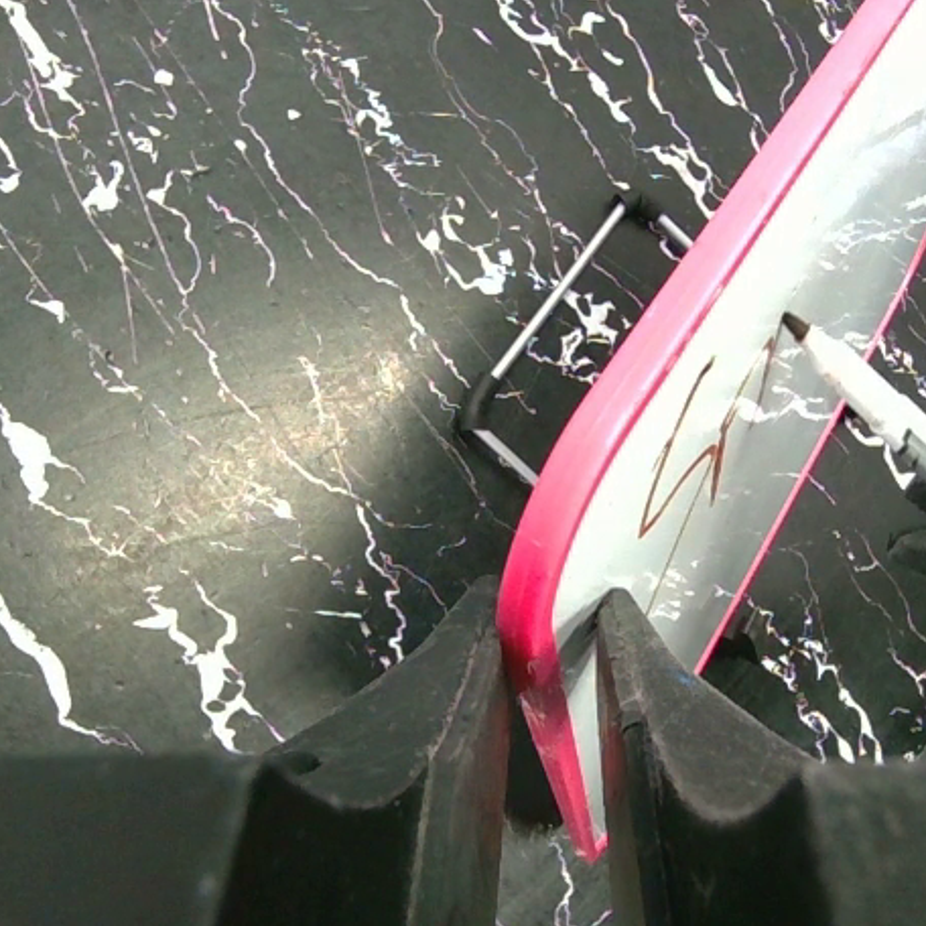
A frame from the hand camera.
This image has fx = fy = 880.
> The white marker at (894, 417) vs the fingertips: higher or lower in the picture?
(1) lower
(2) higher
2
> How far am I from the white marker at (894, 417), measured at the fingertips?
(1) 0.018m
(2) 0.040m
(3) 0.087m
3
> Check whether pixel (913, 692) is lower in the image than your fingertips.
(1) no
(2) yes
2
